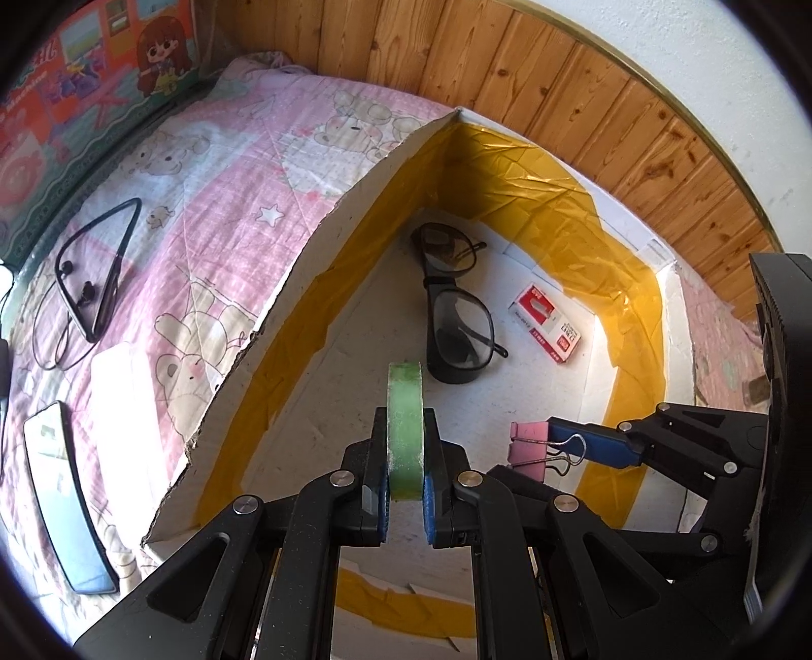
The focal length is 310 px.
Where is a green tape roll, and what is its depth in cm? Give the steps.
Pixel: (404, 395)
Edges: (386, 431), (423, 431)
Apparent size = 423 - 386 = 37 px
True size ~ 1.0 cm
Distance = focal length * true size / apparent size = 310 * 1.0 / 37 = 8.4 cm
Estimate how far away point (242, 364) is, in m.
0.10
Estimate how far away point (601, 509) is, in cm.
15.9
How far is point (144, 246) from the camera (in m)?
0.22
